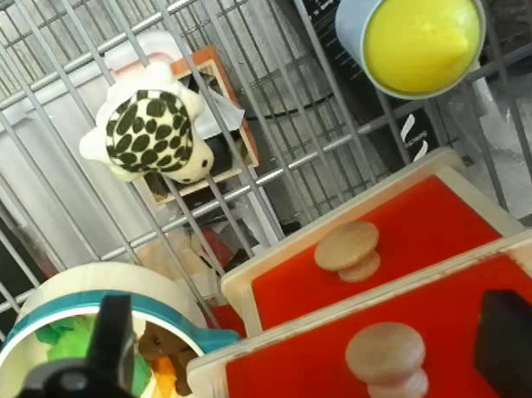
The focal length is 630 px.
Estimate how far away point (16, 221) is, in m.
0.792
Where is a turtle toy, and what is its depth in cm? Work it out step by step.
Location: (142, 140)
Opposite edges: (105, 101), (213, 159)
Span in the image = √((213 − 105)² + (159 − 101)²) = 123 px
Real span ≈ 6.2 cm
Depth = focal length × real span ÷ span in the image = 630 × 6.2 ÷ 123 = 31.8 cm
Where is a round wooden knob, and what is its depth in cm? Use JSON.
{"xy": [345, 255], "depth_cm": 29.5}
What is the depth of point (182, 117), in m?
0.310
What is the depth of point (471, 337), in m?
0.204
